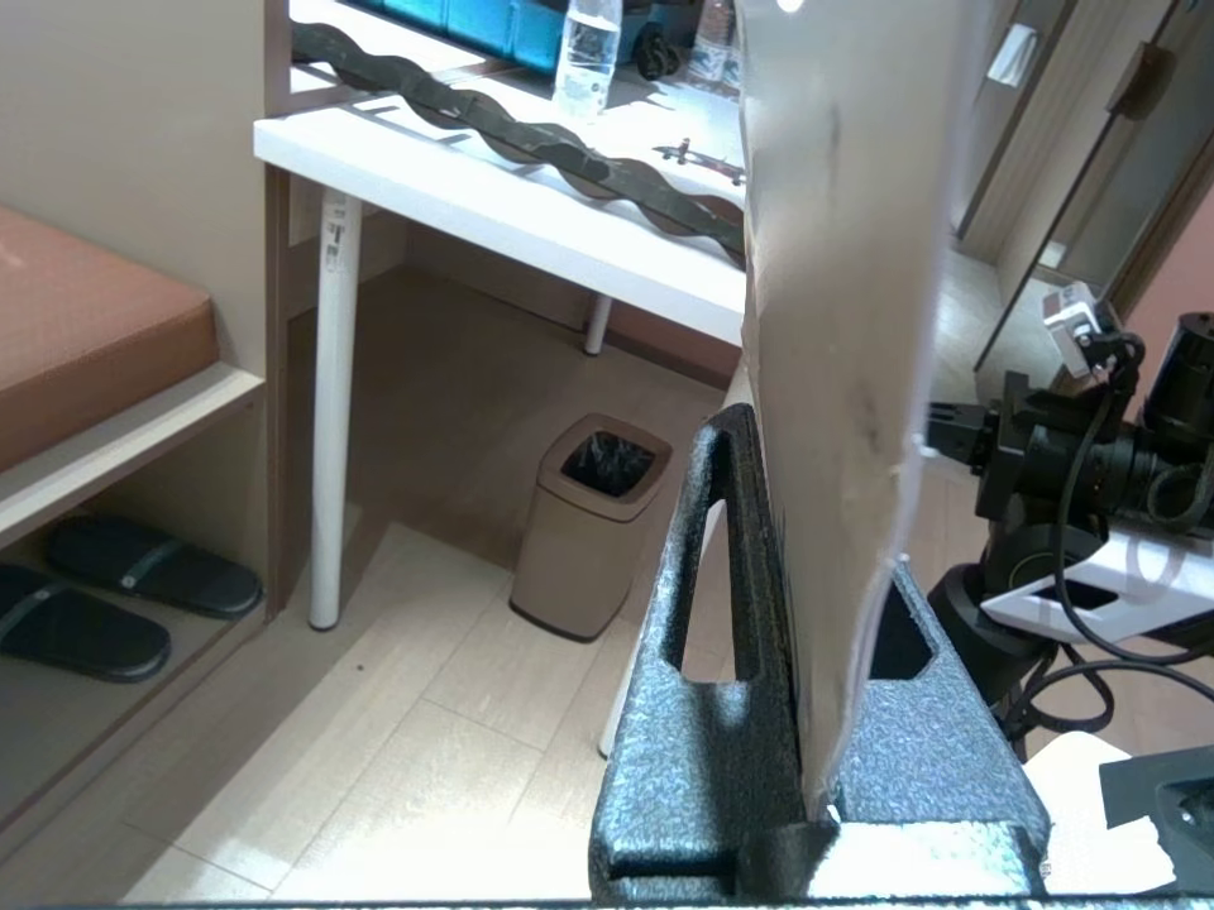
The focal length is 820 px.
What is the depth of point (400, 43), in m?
1.07
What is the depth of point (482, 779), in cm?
108.4
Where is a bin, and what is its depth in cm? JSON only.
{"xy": [586, 523], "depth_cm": 117.7}
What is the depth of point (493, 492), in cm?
152.8
